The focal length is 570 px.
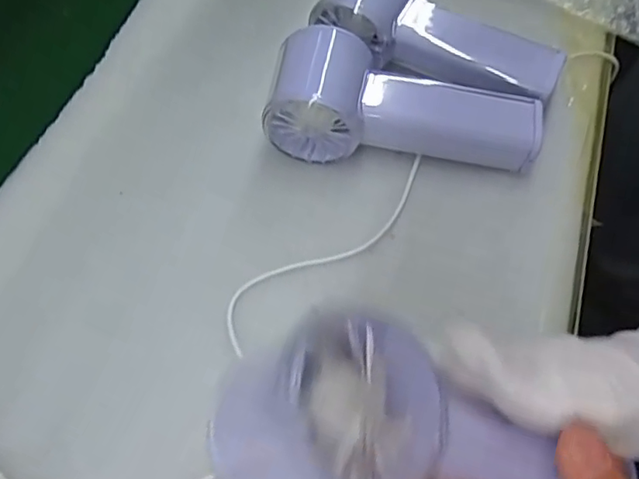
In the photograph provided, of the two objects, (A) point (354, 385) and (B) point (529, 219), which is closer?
(A) point (354, 385)

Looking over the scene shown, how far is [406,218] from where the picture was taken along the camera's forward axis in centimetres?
32.2

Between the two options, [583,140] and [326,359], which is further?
[583,140]

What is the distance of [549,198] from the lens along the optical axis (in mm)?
327

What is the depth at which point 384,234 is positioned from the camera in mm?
318

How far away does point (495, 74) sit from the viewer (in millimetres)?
336

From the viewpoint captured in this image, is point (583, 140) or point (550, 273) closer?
point (550, 273)

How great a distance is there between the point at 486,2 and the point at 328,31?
0.152 meters

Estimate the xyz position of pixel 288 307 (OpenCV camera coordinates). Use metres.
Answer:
(-0.016, 0.034, 0.287)

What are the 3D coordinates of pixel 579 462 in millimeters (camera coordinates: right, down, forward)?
(76, 65, 167)

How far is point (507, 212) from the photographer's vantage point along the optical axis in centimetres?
32.7

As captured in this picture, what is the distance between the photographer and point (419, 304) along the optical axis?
0.964 feet

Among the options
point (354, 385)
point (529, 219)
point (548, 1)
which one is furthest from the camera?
point (548, 1)

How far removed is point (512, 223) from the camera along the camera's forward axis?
32.6cm

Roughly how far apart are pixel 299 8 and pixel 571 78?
0.227 m

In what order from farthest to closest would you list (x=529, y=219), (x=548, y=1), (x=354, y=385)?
(x=548, y=1) > (x=529, y=219) > (x=354, y=385)

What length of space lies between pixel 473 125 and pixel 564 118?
76 mm

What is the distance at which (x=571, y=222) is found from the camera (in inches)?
12.64

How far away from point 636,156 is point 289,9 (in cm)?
32.6

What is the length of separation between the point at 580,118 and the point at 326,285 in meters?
0.194

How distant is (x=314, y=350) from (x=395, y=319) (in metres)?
0.122

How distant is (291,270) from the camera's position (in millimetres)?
302

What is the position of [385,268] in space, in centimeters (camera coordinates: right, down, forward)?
(3.6, 1.6, 30.7)
